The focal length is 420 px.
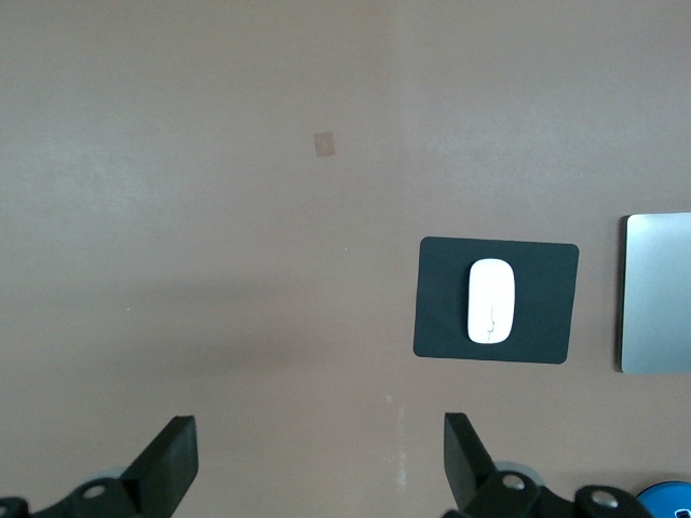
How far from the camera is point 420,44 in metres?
0.517

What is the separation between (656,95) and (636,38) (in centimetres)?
7.4

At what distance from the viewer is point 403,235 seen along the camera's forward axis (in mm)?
548

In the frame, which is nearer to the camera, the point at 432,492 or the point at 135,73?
the point at 135,73

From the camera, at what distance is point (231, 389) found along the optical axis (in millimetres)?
582

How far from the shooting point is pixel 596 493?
0.097 meters

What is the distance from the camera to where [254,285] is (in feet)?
1.844

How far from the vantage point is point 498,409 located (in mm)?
573

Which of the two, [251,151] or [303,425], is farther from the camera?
[303,425]

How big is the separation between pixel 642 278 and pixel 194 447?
0.586 m

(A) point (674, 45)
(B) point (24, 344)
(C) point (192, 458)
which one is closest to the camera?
(C) point (192, 458)

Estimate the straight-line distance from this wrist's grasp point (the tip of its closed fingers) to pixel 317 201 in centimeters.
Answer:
40.8

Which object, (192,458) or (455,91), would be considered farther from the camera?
(455,91)

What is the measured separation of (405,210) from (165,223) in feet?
1.043

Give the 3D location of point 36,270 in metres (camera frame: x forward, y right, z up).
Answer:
(0.569, -0.429, -0.009)

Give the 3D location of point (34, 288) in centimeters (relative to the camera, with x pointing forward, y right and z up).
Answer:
(57.2, -43.5, -3.4)

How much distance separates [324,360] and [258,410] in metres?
0.119

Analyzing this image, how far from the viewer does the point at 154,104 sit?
1.758ft

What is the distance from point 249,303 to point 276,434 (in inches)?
7.51

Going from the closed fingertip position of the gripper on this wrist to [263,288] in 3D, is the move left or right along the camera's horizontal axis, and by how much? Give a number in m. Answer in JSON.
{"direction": "left", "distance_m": 0.104}

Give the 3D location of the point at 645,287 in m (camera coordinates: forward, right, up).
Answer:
(0.540, 0.386, -0.031)

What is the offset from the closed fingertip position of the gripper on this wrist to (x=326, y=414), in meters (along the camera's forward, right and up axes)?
(0.418, -0.021, -0.149)

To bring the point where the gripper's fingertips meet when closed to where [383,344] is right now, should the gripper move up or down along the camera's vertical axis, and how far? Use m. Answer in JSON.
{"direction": "down", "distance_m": 0.047}

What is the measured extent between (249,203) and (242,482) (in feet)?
1.310

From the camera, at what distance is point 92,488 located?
10.4 centimetres

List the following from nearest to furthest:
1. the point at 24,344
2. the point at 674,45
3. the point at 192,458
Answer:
the point at 192,458
the point at 674,45
the point at 24,344

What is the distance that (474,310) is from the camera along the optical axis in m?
0.536
